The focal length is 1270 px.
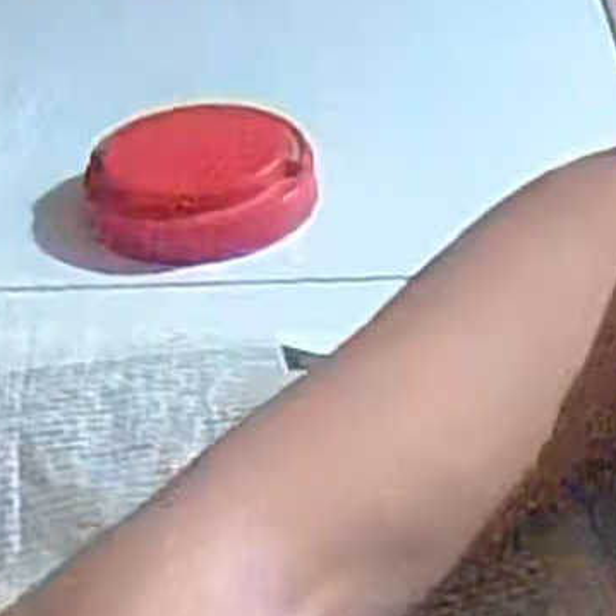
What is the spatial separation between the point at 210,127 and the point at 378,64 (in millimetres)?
603

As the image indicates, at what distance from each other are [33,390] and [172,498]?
176 millimetres

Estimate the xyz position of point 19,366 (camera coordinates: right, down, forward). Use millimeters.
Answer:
(-96, 19, 416)

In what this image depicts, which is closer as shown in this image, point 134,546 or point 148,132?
point 134,546

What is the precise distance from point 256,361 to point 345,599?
7.24 inches

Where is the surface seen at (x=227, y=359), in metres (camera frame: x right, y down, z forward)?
(-0.027, 0.017, 0.421)

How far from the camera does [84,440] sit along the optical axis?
389mm

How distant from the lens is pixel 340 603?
24.2 centimetres

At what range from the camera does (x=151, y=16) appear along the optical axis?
0.939 m

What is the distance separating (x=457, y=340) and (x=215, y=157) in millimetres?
220

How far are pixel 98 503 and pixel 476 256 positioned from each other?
131 mm

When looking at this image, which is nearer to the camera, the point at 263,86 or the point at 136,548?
the point at 136,548

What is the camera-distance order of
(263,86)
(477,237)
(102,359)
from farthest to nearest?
(263,86), (102,359), (477,237)

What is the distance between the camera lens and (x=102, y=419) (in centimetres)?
39.3

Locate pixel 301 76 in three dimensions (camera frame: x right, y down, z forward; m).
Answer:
(-0.007, -0.194, 1.080)

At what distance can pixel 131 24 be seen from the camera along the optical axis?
95.3 cm

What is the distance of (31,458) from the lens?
1.261 feet

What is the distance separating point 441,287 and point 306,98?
31.16 inches

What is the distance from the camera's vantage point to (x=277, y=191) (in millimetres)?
531

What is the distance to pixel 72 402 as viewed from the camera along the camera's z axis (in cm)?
40.0

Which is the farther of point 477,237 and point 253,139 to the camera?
point 253,139

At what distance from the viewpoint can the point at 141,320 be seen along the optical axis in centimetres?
45.2

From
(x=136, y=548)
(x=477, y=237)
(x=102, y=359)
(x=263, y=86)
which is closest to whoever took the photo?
(x=136, y=548)
